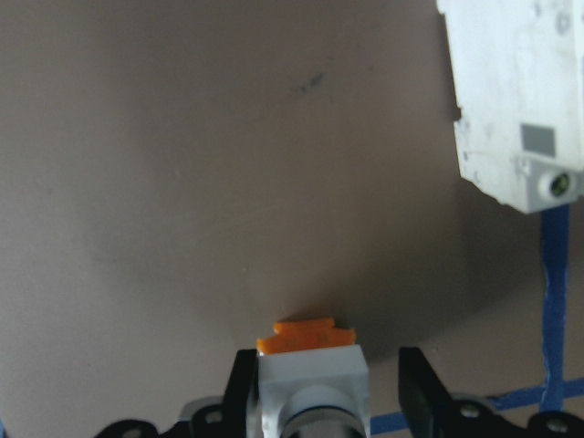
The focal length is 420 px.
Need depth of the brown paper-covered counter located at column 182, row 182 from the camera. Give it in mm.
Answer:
150 millimetres
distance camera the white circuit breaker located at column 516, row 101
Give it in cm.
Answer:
10.7 centimetres
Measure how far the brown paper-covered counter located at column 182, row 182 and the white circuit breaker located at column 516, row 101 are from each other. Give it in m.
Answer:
0.107 metres
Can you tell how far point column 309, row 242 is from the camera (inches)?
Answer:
6.3 inches
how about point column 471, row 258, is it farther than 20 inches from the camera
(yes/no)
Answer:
No
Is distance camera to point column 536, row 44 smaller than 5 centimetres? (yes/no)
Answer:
No
